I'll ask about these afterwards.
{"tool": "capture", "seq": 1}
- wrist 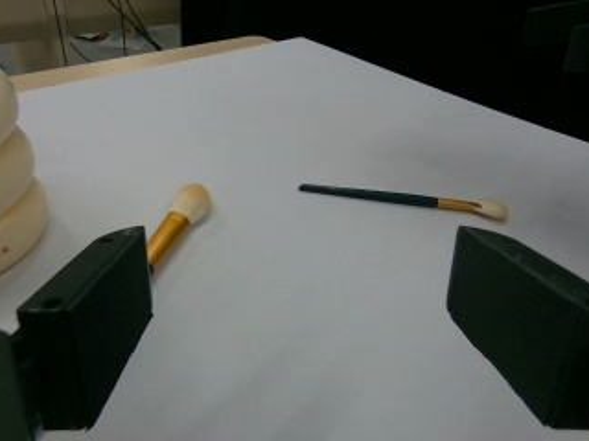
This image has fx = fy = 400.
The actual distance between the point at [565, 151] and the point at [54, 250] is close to 48.3 cm.
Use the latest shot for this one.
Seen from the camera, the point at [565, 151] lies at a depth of 43.5 cm.
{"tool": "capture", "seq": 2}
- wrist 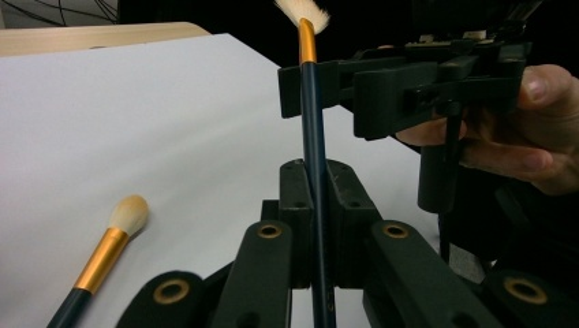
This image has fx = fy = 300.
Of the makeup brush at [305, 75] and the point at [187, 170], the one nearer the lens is the makeup brush at [305, 75].
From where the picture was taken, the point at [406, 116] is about 11.0 cm away.
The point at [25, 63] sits 31.9 cm from the camera.
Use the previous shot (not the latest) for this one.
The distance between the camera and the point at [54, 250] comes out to 22.3 cm.
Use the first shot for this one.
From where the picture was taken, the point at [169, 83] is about 43.6 cm away.
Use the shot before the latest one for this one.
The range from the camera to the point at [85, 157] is 30.0 cm.
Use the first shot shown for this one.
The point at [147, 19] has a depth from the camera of 159.3 cm.
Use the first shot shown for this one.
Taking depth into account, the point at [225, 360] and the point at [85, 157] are 20.6 cm apart.
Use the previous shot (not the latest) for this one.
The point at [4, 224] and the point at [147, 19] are 169.2 cm apart.
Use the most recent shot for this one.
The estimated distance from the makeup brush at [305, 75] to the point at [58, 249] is 20.5 cm.
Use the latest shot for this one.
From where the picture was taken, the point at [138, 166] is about 27.6 cm away.
